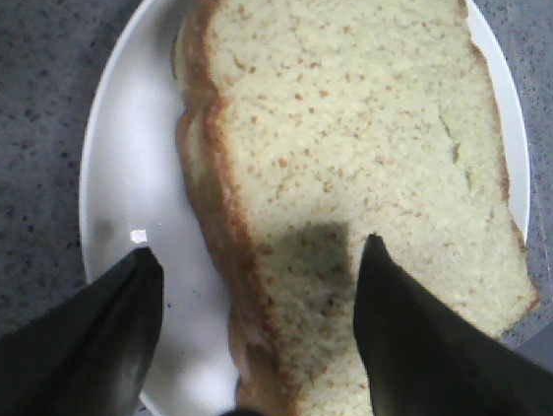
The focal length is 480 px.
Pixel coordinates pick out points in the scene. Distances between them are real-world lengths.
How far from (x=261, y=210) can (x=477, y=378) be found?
0.064 m

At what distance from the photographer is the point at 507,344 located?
0.794ft

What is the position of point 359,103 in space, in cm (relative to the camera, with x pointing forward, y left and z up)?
(13.6, -2.4, 3.0)

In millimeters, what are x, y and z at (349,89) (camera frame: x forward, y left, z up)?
(134, -21, 33)

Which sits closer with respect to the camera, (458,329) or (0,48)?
(458,329)

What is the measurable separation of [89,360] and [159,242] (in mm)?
66

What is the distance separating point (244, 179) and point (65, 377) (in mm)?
61

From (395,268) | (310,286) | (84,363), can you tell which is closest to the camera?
(84,363)

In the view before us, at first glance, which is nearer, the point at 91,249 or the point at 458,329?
the point at 458,329

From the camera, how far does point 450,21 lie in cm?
15.3

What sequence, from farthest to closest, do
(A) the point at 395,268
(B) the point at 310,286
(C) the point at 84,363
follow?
(B) the point at 310,286, (A) the point at 395,268, (C) the point at 84,363

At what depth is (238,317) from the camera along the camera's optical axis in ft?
0.476

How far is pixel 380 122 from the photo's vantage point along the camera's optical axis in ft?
0.460

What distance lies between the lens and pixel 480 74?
6.37 inches

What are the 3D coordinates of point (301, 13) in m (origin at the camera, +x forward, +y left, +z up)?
(0.124, -0.007, 0.051)

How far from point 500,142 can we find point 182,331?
0.407ft

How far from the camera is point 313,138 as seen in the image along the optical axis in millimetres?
129

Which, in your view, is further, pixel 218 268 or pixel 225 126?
pixel 218 268

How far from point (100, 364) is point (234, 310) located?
6.6 centimetres

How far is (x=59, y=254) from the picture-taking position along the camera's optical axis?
0.440 ft

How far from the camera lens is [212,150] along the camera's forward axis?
0.116 m

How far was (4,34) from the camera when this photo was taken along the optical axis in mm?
124
